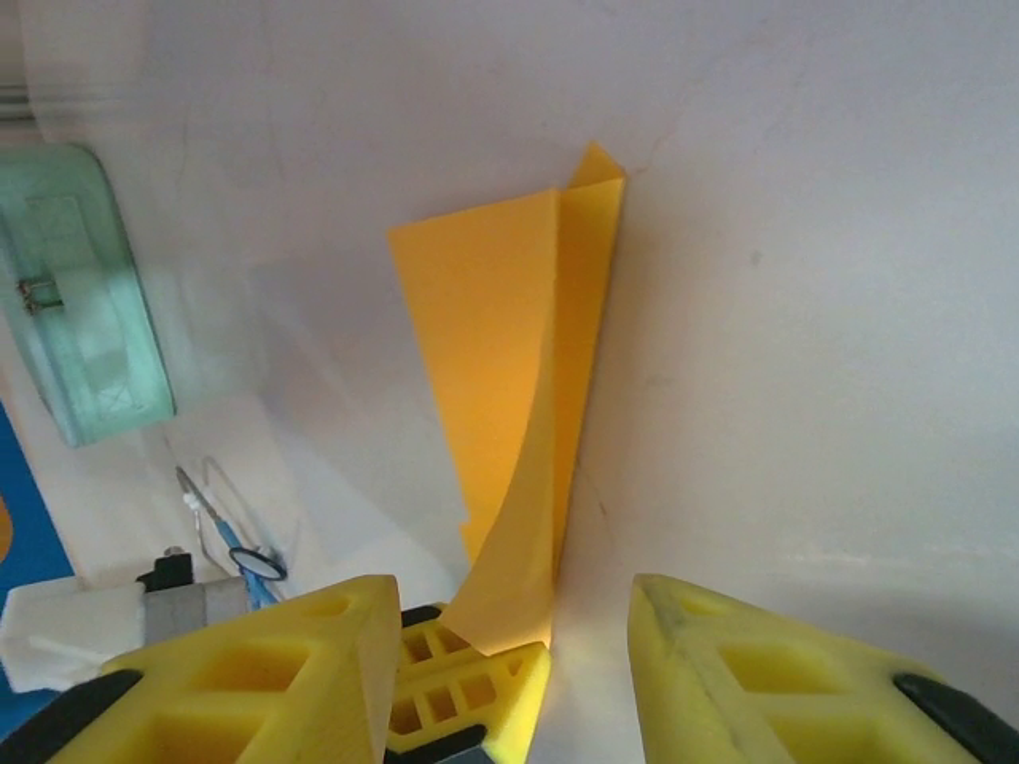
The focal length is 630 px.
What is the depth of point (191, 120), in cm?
31.4
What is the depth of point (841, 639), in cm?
7.1
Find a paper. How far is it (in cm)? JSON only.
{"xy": [503, 279], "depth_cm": 16.9}
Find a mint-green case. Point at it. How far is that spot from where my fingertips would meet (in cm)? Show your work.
Where the fingertips would meet: pixel (515, 605), depth ≈ 9.4 cm
Mint-green case: pixel (72, 298), depth ≈ 50.6 cm
Ahead = object depth - fingertip depth = 50.6 - 9.4 = 41.2 cm
Right of the fingertips ≈ -35.6 cm
Down from the fingertips ≈ -10.2 cm
Straight-line distance = sqrt(ahead^2 + right^2 + down^2) = sqrt(41.2^2 + (-35.6)^2 + (-10.2)^2) = 55.4 cm
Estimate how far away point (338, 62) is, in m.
0.20
